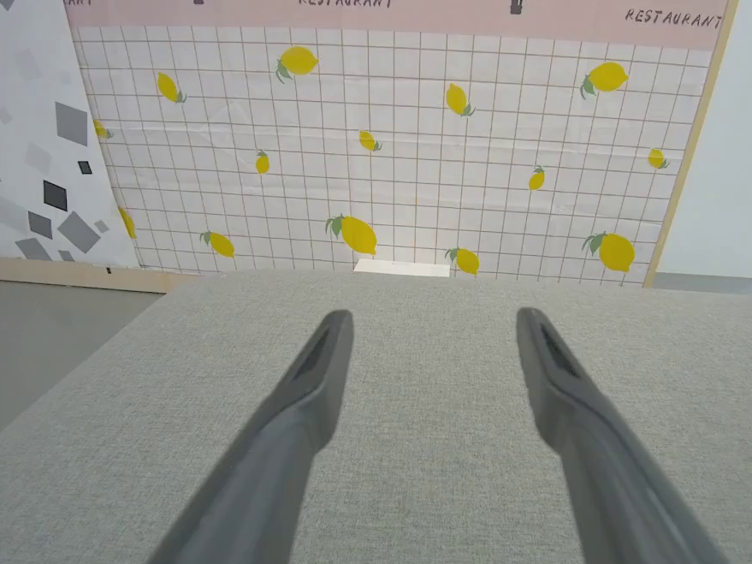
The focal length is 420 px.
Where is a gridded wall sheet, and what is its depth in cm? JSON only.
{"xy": [318, 148], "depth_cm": 86.9}
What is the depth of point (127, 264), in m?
1.05
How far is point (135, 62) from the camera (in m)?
0.81
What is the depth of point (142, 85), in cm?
82.8
